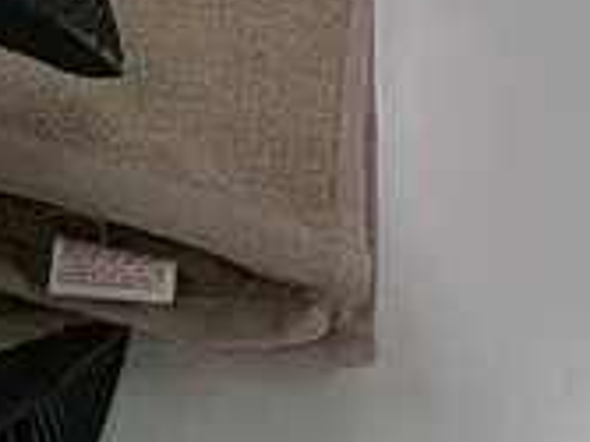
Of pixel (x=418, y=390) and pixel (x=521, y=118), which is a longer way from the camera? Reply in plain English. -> That would be pixel (x=521, y=118).
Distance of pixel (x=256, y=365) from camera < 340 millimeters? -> Yep
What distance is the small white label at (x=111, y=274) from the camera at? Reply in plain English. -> I'd say 191 millimeters.
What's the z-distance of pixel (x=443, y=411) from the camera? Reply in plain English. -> Approximately 211 millimeters.
